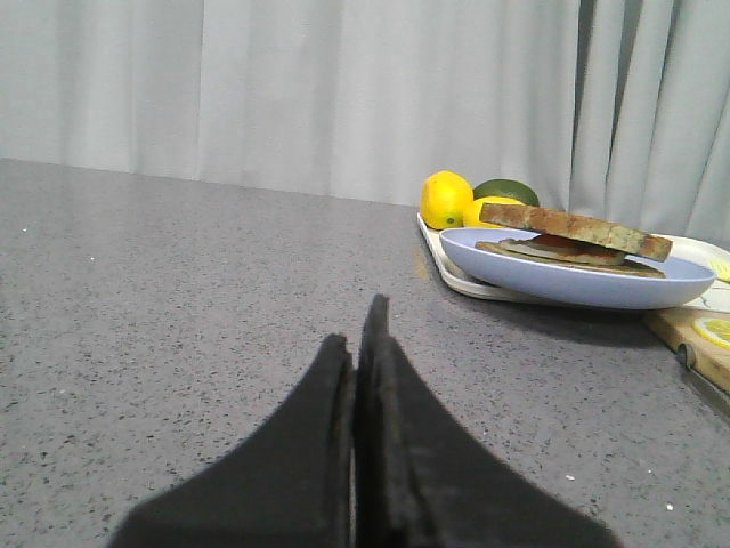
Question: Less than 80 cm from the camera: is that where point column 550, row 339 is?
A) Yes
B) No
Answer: A

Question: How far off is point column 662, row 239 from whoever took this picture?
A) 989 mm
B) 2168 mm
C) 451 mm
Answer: C

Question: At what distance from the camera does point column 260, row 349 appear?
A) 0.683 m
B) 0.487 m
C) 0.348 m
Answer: C

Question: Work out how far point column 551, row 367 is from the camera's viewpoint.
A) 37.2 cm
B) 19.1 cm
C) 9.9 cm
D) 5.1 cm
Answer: A

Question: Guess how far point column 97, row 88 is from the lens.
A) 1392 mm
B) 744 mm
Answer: B

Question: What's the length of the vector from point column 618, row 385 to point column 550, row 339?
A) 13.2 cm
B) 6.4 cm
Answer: B

